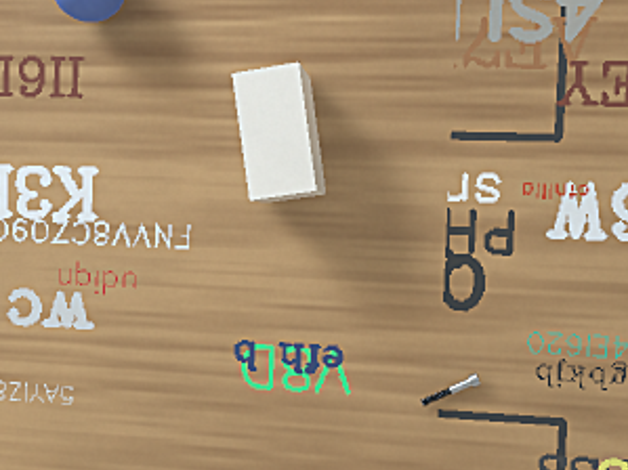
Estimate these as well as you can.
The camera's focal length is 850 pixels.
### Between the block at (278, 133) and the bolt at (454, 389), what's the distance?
10.6 centimetres

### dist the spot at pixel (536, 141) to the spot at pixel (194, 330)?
13.6 centimetres

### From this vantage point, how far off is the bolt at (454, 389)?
28.9 centimetres

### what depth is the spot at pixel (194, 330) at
30.4 centimetres

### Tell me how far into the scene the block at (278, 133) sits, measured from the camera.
27.1 centimetres

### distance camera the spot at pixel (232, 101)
30.1 centimetres

